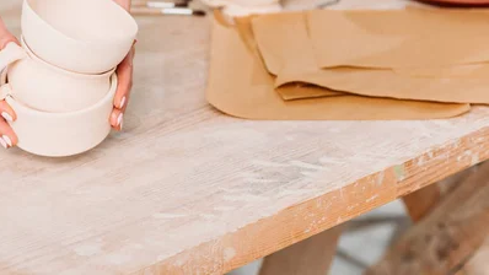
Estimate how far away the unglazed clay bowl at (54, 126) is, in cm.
172.1
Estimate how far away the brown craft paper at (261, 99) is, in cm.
185.0
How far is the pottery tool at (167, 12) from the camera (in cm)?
212.3
